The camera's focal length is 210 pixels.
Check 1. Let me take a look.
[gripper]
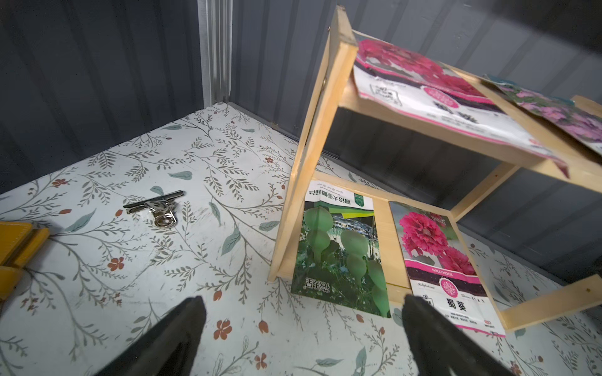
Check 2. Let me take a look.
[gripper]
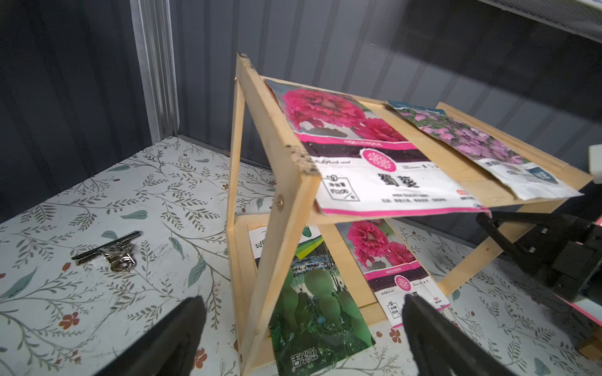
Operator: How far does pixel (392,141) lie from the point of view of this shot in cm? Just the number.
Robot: 16.0
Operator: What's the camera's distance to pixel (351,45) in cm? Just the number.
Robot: 36.2
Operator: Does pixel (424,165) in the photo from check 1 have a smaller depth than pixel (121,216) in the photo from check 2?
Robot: No.
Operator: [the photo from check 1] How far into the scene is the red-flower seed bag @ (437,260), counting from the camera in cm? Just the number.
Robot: 29.9
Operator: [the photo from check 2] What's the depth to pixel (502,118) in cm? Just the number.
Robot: 36.8
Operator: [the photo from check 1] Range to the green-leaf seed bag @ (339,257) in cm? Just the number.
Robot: 26.0
